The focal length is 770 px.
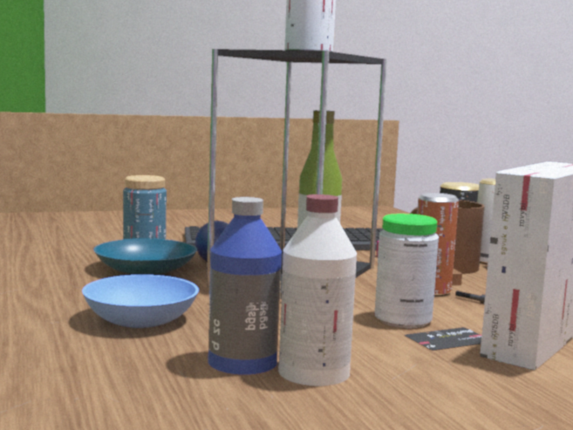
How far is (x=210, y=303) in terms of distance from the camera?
0.745m

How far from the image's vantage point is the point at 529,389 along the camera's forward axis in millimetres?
729

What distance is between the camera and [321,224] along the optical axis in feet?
2.320

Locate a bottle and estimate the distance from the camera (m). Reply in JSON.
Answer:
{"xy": [317, 298], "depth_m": 0.700}

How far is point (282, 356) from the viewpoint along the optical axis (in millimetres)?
732

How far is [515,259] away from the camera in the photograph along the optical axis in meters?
0.777

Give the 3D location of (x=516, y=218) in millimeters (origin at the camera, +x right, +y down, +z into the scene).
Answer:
(229, 3, 771)

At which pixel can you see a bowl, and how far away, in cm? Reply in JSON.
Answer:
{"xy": [145, 252], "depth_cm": 117.0}

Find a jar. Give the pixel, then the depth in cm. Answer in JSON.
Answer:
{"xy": [406, 270], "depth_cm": 88.0}

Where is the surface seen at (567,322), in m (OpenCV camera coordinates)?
(0.309, 0.118, 0.854)

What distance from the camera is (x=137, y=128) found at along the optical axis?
1.583 metres

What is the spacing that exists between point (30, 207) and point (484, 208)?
0.887 meters

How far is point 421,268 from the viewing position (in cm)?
88.1

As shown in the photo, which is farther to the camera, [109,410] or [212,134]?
[212,134]

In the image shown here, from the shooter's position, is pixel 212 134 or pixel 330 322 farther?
pixel 212 134

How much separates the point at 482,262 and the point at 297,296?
0.613m

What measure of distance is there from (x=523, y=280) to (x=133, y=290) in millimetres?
452

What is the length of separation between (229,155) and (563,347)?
3.126ft

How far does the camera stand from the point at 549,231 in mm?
754
